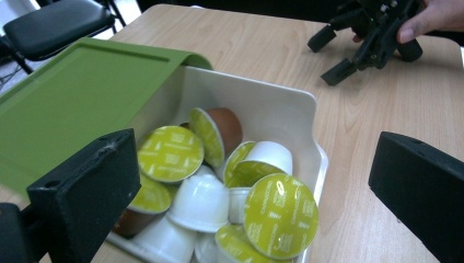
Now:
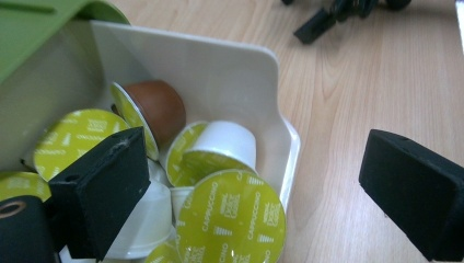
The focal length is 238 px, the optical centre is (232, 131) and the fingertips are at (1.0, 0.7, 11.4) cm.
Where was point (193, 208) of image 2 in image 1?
[255, 197]
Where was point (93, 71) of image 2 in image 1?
[175, 99]
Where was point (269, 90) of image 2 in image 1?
[306, 121]
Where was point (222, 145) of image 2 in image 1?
[269, 158]
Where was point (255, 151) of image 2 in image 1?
[292, 166]
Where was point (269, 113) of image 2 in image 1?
[304, 138]
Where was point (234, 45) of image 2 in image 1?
[287, 87]
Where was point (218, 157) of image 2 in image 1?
[266, 166]
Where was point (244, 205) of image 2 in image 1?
[289, 198]
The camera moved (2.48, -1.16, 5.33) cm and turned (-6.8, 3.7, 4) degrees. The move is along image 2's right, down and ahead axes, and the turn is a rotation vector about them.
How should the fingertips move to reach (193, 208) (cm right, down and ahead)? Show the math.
Match in image 1: (255, 197)
Lens distortion: small
Without the rotation = (255, 197) rotated by (6.8, -3.7, -4) degrees = (243, 166)
Parallax in x = 243 - 193 = 50 px
Pixels from centre = 243 - 232 = 11 px
Depth = (focal length · move right - pixels from centre · move ahead) / parallax = (238 · 2.48 - 11 · 5.33) / 50 = (590.24 - 58.63) / 50 = 531.61 / 50 = 10.6 cm
Right of the camera = (x - centre x) · depth / focal length = (193 - 232) · 10.6 / 238 = -1.7 cm
Down from the camera = (y - centre y) · depth / focal length = (208 - 131) · 10.6 / 238 = 3.4 cm
From the fingertips = (right, down, depth) - fingertips = (-1.7, 3.4, 10.6) - (1.0, 0.7, 11.4) = (-2.7, 2.7, -0.8) cm
Between the fingers? no
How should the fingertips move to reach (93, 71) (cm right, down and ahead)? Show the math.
Match in image 1: (175, 99)
Lens distortion: small
Without the rotation = (175, 99) rotated by (6.8, -3.7, -4) degrees = (154, 74)
Parallax in x = 154 - 93 = 61 px
Pixels from centre = 154 - 232 = -78 px
Depth = (focal length · move right - pixels from centre · move ahead) / parallax = (238 · 2.48 - (-78) · 5.33) / 61 = (590.24 - (-415.74)) / 61 = 1005.98 / 61 = 16.5 cm
Right of the camera = (x - centre x) · depth / focal length = (93 - 232) · 16.5 / 238 = -9.6 cm
Down from the camera = (y - centre y) · depth / focal length = (71 - 131) · 16.5 / 238 = -4.2 cm
From the fingertips = (right, down, depth) - fingertips = (-9.6, -4.2, 16.5) - (1.0, 0.7, 11.4) = (-10.6, -4.9, 5.1) cm
Between the fingers? no
